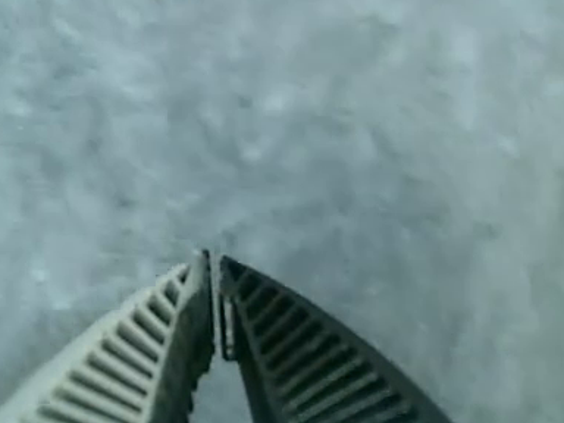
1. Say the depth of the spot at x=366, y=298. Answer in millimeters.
About 140 millimeters from the camera.
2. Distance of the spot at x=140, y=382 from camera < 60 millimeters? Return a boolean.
False
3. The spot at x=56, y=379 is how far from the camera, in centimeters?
I'd estimate 10.8 centimeters.
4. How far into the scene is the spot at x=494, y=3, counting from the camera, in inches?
About 5.5 inches from the camera.
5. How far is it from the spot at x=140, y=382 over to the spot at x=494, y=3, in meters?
Roughly 0.104 meters in a straight line.
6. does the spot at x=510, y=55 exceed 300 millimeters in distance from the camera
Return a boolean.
False
